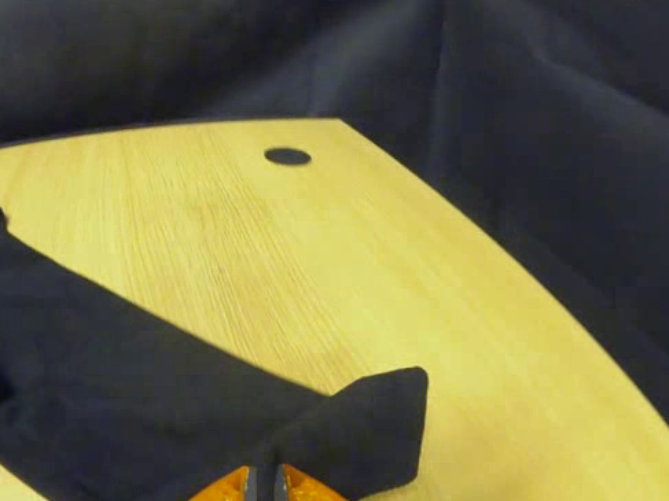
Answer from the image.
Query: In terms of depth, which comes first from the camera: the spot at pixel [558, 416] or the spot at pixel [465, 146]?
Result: the spot at pixel [558, 416]
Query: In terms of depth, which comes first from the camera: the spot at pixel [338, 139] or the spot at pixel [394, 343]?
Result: the spot at pixel [394, 343]
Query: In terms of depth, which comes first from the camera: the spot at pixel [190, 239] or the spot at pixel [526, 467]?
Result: the spot at pixel [526, 467]
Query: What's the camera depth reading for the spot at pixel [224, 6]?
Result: 618 millimetres
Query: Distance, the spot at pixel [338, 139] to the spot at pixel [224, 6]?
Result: 341 millimetres
